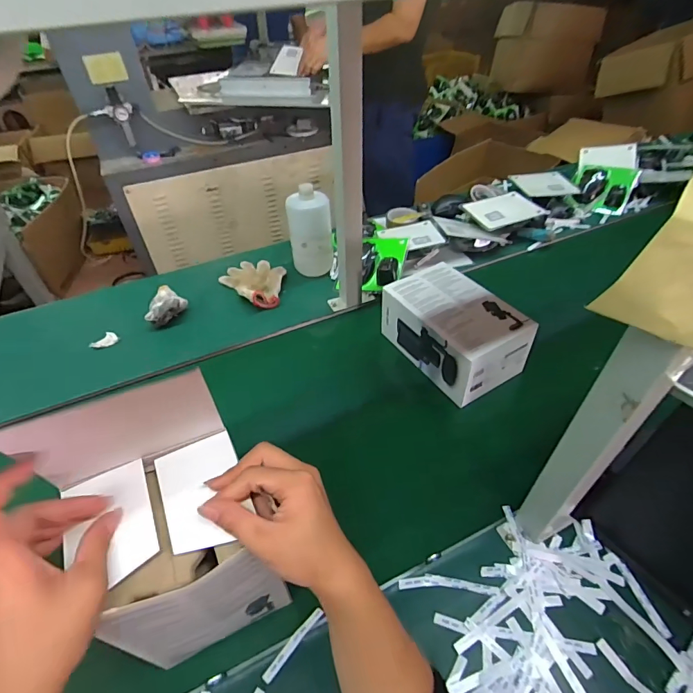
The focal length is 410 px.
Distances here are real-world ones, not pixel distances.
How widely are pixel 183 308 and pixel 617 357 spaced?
2.642ft

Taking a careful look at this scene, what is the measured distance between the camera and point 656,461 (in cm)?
42.7

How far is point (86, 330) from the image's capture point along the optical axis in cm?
84.9

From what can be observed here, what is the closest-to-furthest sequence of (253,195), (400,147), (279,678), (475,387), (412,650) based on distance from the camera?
1. (412,650)
2. (279,678)
3. (475,387)
4. (400,147)
5. (253,195)

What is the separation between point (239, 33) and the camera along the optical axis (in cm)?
163.2

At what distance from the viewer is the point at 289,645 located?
46.9 cm

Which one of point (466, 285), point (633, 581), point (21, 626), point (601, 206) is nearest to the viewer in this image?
point (21, 626)

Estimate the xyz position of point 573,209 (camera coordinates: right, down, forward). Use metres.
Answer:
(0.605, -0.365, 1.105)

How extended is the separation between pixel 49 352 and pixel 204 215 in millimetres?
1179

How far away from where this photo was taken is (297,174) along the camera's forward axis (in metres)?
1.922

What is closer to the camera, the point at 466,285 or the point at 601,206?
the point at 466,285

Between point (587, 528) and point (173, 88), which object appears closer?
point (587, 528)

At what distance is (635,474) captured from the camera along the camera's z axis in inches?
18.34

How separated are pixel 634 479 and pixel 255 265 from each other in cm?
88.6

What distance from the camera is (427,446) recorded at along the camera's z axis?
823mm

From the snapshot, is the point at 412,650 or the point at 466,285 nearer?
the point at 412,650

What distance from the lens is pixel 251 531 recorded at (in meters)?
0.325

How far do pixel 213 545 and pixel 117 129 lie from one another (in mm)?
1792

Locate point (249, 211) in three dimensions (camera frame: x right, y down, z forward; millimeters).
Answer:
(-468, -653, 2009)

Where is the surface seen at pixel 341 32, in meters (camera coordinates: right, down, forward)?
(-0.006, -0.426, 0.563)

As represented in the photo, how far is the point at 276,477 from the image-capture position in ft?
1.117

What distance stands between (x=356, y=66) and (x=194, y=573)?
658 mm

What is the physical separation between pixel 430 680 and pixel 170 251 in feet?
6.320
